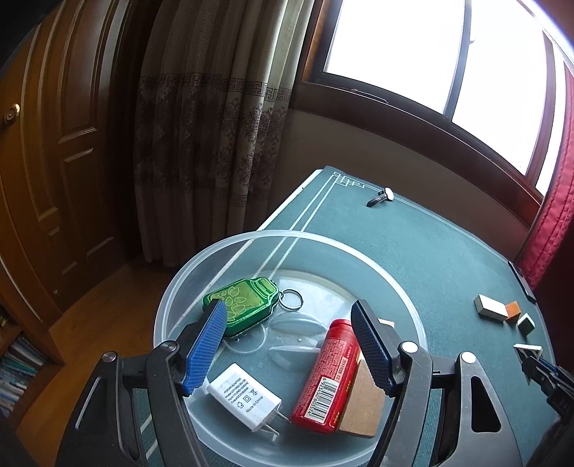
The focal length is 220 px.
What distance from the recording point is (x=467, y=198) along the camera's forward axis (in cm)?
57.5

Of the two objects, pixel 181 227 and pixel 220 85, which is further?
pixel 181 227

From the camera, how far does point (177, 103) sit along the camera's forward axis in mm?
592

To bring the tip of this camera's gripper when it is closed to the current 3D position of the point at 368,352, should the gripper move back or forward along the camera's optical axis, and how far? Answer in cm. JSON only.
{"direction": "back", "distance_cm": 4.5}

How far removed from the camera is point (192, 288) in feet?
0.581

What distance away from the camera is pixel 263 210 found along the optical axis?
91.2 cm

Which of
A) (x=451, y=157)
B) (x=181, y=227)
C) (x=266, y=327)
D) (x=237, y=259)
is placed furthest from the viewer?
(x=181, y=227)

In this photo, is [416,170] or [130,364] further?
[416,170]

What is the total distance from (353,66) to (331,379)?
929 mm

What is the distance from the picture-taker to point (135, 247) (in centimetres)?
105.1

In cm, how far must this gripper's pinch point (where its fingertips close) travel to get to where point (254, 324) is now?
6.1

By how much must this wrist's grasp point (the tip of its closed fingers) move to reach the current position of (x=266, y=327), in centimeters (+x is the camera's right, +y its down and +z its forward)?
(-1.8, 3.9, 5.2)

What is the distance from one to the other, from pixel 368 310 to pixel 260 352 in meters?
0.104

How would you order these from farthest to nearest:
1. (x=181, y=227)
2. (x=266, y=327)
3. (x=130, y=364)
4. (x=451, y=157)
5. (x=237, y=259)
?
(x=181, y=227) > (x=451, y=157) > (x=237, y=259) > (x=266, y=327) > (x=130, y=364)

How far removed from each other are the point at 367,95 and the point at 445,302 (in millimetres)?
690

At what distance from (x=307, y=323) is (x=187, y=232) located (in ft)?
2.759

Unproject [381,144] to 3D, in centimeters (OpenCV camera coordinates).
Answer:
(31.7, -32.9, 63.9)

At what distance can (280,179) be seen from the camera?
86.0 cm

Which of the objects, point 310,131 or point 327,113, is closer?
point 327,113

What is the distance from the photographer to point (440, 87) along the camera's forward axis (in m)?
0.507

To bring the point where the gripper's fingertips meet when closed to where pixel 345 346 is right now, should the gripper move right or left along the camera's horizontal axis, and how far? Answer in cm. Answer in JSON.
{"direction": "right", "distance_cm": 4.4}

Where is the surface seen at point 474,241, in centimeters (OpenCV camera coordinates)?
(52.7, -0.5, 45.2)

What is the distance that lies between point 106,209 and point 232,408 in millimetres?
1089

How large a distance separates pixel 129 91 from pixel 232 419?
110.5cm

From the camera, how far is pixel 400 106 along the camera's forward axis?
606 millimetres

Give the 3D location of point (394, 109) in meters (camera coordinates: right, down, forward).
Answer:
(0.349, -0.435, 0.561)

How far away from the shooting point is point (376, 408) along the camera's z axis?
11.3 cm
